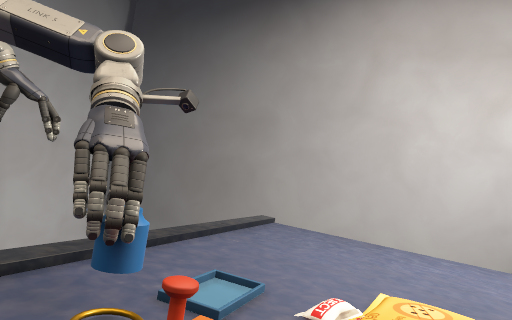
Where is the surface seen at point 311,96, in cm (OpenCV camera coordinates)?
(33.1, -37.9, 222.9)

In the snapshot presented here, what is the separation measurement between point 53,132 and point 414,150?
1719mm

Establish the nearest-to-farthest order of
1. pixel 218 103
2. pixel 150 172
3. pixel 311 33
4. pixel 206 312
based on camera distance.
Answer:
pixel 206 312 → pixel 311 33 → pixel 218 103 → pixel 150 172

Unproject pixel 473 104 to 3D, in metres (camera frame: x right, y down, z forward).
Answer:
(1.100, -0.281, 1.890)

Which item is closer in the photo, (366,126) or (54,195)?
(366,126)

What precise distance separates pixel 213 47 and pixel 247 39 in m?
0.253

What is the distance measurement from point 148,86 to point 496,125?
218.5 centimetres

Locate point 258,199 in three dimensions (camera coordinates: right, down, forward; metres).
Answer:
(0.015, 0.244, 2.306)

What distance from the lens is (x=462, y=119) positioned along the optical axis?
1.904 m

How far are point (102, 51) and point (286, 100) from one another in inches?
72.80

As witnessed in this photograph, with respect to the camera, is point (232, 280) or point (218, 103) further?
point (218, 103)

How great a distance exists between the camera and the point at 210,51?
2.536 metres

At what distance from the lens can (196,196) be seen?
2482mm

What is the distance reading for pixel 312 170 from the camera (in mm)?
2188

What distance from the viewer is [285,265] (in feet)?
3.568

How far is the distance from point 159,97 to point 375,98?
176.8 cm

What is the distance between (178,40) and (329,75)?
113.6 cm

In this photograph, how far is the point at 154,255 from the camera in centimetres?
97.4

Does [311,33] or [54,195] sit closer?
[311,33]

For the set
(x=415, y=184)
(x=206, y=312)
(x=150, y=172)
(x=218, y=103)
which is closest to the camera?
(x=206, y=312)

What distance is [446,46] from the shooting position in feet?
6.437

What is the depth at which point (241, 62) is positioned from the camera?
2.435m

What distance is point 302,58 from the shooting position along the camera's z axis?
7.452ft
